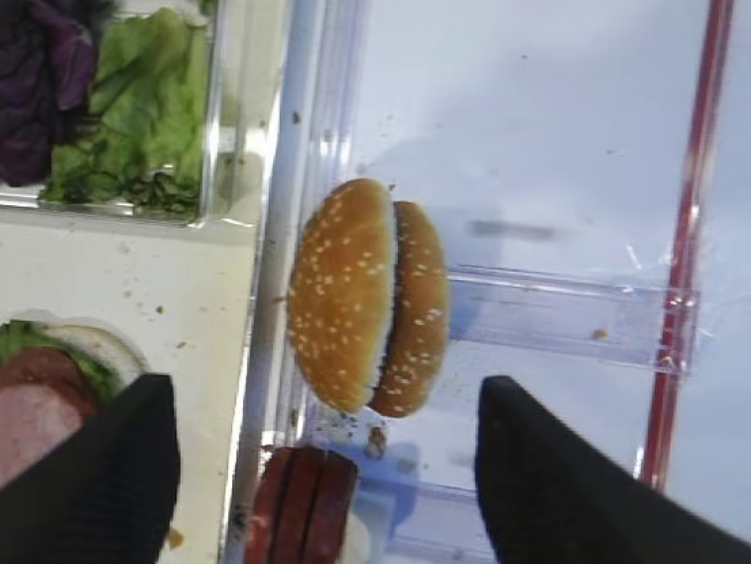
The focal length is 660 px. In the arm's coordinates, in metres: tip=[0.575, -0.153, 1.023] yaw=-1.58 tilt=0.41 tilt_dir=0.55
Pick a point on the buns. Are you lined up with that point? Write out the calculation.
Buns: pixel (368, 294)
Where the gripper would land: (401, 324)
Gap right in the image ≈ -0.011 m
Gap up in the image ≈ 0.012 m
Image right, in the arm's axes = (cos(yaw), sin(yaw)) = (cos(-1.58), sin(-1.58)) = (-0.009, -1.000)
Image up, in the arm's axes = (-sin(yaw), cos(yaw)) = (1.000, -0.009)
Move = gap right · image right + gap up · image up = -0.011 · (-0.009, -1.000) + 0.012 · (1.000, -0.009) = (0.012, 0.011) m
Target = tip + move = (0.575, -0.153) + (0.012, 0.011) = (0.587, -0.142) m
Distance to move = √(0.012² + 0.011²) = 0.016 m
Lined up (within 0.02 m)? 0.016 < 0.02, so yes
